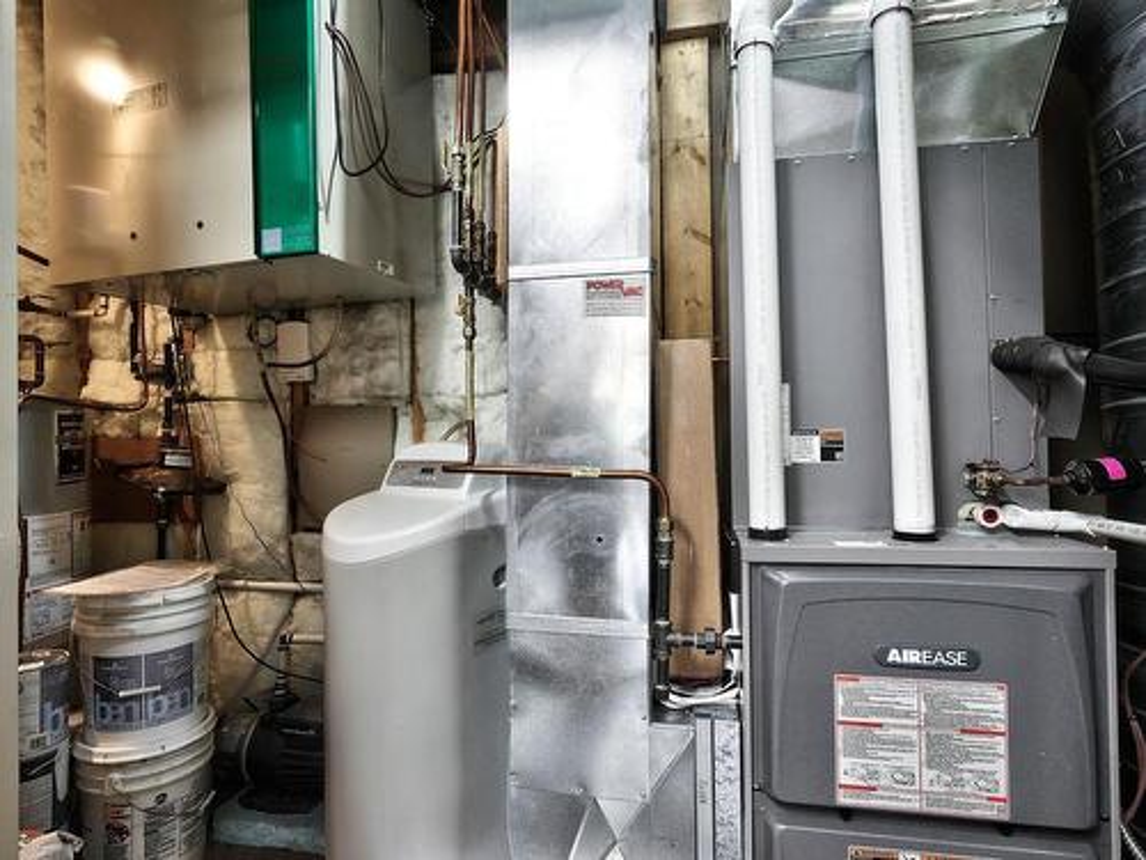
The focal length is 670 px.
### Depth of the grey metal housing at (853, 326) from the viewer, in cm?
About 96.9 cm

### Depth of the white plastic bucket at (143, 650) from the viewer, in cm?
About 132.1 cm

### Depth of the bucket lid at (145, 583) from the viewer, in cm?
About 135.9 cm

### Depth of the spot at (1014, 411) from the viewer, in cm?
About 93.7 cm

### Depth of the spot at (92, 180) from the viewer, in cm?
About 136.0 cm

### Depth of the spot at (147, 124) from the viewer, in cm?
About 131.1 cm

